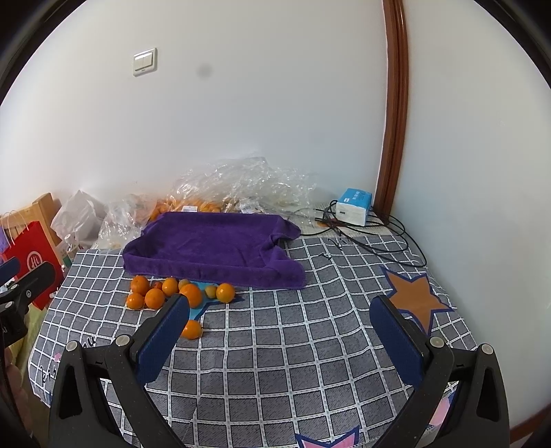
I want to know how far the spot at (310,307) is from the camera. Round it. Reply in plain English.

Depth: 13 inches.

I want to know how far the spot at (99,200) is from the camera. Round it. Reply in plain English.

Depth: 24 inches.

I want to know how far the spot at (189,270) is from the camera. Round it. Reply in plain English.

Depth: 15 inches.

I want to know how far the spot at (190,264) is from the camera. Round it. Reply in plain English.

Depth: 15 inches.

